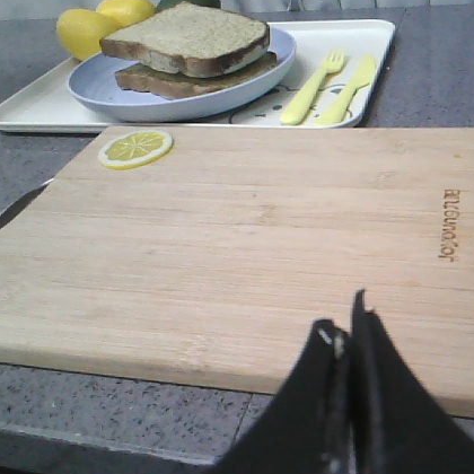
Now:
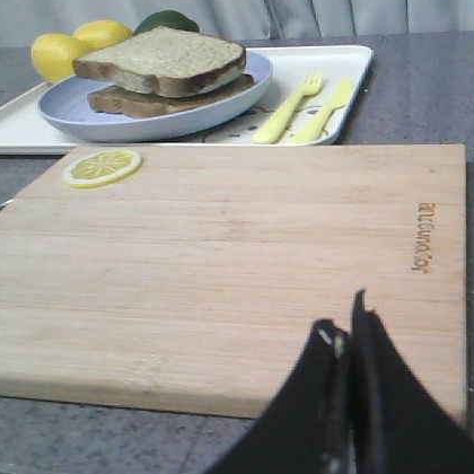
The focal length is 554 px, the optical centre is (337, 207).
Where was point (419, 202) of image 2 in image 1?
[444, 188]
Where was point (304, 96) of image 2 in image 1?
[327, 74]
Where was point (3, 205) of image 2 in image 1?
[44, 186]
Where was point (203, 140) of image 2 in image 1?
[230, 120]
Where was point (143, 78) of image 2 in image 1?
[170, 58]
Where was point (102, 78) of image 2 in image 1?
[129, 57]
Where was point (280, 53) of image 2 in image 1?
[301, 28]
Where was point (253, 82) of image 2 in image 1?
[277, 61]
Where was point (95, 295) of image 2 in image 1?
[140, 277]
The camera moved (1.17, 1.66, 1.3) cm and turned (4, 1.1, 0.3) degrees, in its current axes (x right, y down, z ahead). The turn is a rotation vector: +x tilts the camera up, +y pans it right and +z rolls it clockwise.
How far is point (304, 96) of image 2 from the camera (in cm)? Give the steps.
In image 1: (327, 74)
Lens distortion: small
Corrected for the turn = (327, 74) rotated by (-4, -1.1, -0.3) degrees = (316, 114)
Parallax in y = 114 - 96 = 18 px
Pixels from centre = 114 - 207 = -93 px
Depth = (focal length * move down - pixels from centre * move ahead) / parallax = (554 * 1.66 - (-93) * 1.3) / 18 = (919.64 - (-120.9)) / 18 = 1040.54 / 18 = 57.8 cm
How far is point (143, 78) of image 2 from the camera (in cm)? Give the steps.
In image 1: (170, 58)
Lens distortion: small
Corrected for the turn = (170, 58) rotated by (-4, -1.1, -0.3) degrees = (160, 99)
Parallax in y = 99 - 78 = 21 px
Pixels from centre = 99 - 207 = -108 px
Depth = (focal length * move down - pixels from centre * move ahead) / parallax = (554 * 1.66 - (-108) * 1.3) / 21 = (919.64 - (-140.4)) / 21 = 1060.04 / 21 = 50.5 cm
